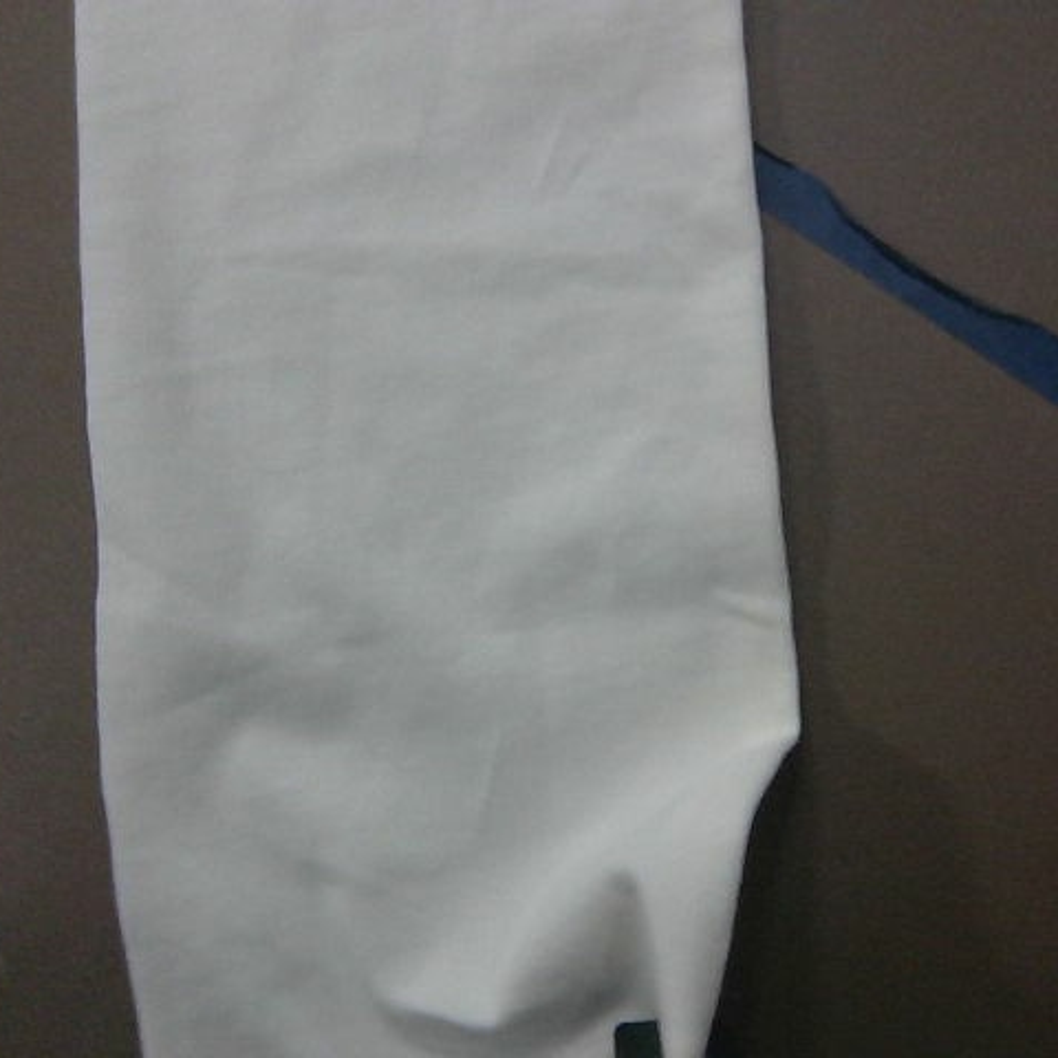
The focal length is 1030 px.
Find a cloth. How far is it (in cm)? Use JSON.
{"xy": [448, 710], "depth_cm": 18.5}
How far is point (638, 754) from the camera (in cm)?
18.0
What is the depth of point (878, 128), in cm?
18.9
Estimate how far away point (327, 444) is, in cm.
19.5
